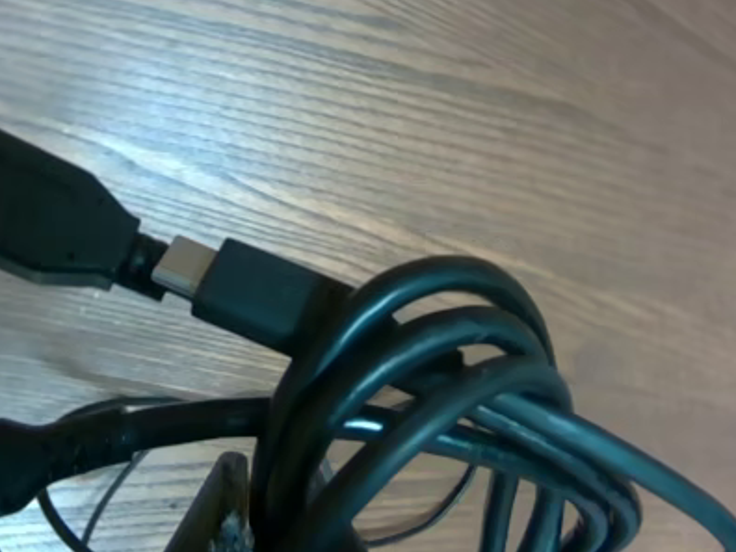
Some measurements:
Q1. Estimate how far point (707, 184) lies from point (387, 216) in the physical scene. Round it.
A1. 12 in.

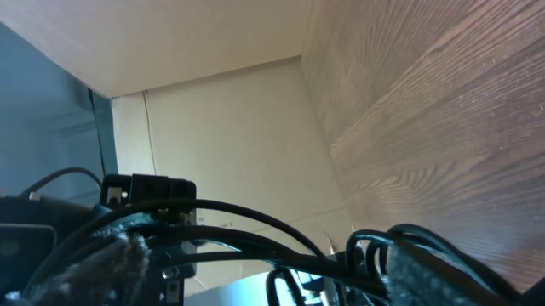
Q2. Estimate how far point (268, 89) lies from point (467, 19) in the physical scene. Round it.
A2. 33 in.

